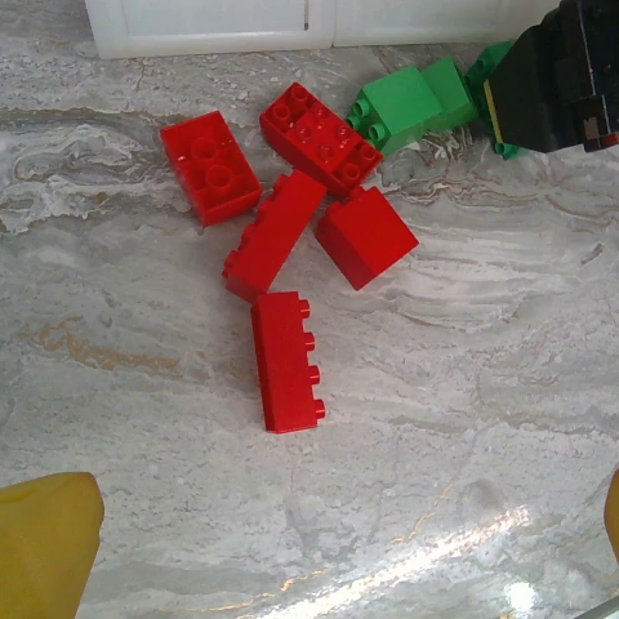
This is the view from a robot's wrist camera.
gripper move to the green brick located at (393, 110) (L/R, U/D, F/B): right: 0.02 meters; up: 0.05 meters; forward: 0.23 meters
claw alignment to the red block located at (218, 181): left: 0.07 meters; up: 0.02 meters
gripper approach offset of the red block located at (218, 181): 0.18 meters
